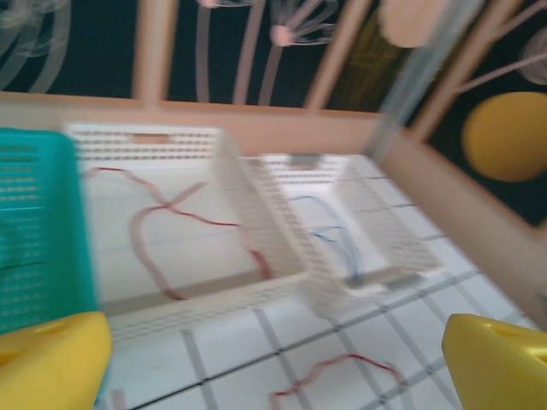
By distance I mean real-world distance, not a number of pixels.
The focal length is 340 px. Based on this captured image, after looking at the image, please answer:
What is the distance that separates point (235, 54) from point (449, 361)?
57.0cm

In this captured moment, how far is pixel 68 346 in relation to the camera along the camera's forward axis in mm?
77

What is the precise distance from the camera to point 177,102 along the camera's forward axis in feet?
1.886

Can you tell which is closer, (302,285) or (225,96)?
(302,285)

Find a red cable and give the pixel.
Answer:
[351,356]

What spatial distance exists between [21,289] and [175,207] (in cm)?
22.7

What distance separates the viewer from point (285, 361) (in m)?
0.413

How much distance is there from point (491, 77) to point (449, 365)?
2.558 feet

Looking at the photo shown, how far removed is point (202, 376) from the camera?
0.370 metres

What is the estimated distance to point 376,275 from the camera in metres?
0.574

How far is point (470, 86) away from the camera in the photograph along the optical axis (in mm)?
721

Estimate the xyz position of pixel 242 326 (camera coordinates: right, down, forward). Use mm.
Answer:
(-38, 152, 428)

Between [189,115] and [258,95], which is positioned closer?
[189,115]

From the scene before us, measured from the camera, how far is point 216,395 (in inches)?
14.13

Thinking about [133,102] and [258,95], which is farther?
[258,95]

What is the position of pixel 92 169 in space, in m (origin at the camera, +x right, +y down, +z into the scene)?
(-0.285, -0.060, 0.535)

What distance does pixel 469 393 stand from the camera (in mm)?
84

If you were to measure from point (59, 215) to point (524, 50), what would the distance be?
835 mm
